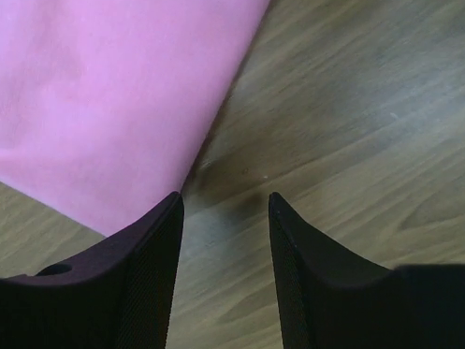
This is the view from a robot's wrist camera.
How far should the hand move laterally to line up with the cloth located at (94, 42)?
left 2.2 in
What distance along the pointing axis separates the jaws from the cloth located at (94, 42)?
2.0 in
